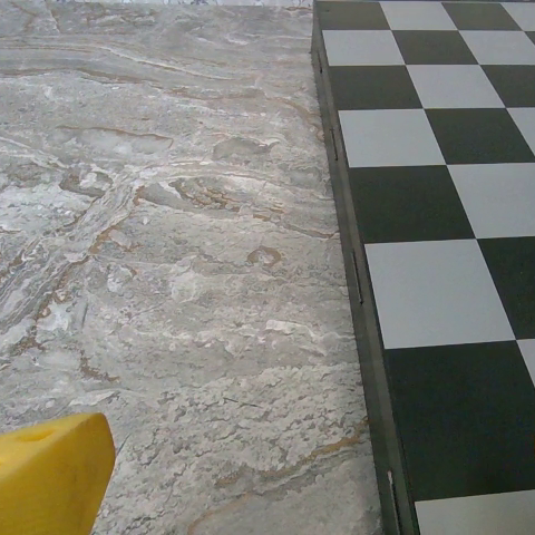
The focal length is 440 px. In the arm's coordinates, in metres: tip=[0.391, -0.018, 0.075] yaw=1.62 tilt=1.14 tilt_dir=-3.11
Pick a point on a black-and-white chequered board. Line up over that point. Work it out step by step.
Black-and-white chequered board: at (498, 223)
Going straight down, the gripper lands at: (319, 496)
Offset right in the image: about 0.064 m
Offset up in the image: about 0.081 m
Image right, in the arm's axes = (cos(yaw), sin(yaw)) = (cos(1.62), sin(1.62)) = (-0.049, 0.999)
Image up, in the arm's axes = (-sin(yaw), cos(yaw)) = (-0.999, -0.049)
Move = offset right * image right + offset up * image up = 0.064 * (-0.049, 0.999) + 0.081 * (-0.999, -0.049) = (-0.084, 0.060) m
Goal = tip + move = (0.391, -0.018) + (-0.084, 0.060) = (0.307, 0.042) m
Length of the move = sqrt((-0.084)^2 + 0.060^2) = 0.103 m
Lined up before moving (within 0.02 m)? 0.103 >= 0.02, so no
